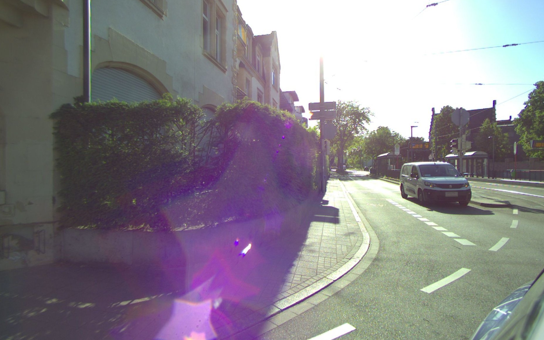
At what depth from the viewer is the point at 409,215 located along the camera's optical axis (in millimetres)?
9420

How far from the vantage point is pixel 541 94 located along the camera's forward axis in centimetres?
5502

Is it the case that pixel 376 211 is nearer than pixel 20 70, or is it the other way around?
pixel 20 70

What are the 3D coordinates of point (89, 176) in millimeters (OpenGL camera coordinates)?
(-2670, -92, -4254)

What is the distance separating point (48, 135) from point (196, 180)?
2.32m

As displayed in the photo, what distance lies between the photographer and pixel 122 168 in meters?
4.15

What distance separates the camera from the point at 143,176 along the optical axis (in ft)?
13.5

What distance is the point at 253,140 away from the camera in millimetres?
5030

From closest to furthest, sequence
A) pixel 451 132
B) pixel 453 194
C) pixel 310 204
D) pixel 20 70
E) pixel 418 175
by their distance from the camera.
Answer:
pixel 20 70 → pixel 310 204 → pixel 453 194 → pixel 418 175 → pixel 451 132

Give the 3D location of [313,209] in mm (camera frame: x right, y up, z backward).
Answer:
(1388, -1296, -9927)

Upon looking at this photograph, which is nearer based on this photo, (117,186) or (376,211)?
(117,186)

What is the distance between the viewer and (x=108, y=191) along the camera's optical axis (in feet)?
13.7

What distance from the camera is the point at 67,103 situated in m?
4.53

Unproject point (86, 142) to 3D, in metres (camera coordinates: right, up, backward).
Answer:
(-2.78, 0.40, -4.33)

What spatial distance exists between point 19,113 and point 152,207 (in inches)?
90.8

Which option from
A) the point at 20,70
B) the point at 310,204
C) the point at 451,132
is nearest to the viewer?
the point at 20,70

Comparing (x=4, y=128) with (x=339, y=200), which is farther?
(x=339, y=200)

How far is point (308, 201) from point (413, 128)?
64.1 feet

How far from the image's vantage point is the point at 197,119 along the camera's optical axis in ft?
15.1

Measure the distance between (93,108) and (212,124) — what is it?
1783 mm

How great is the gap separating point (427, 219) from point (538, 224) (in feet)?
8.39

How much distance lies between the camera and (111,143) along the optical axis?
4.17 metres

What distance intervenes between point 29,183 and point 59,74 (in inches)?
64.5
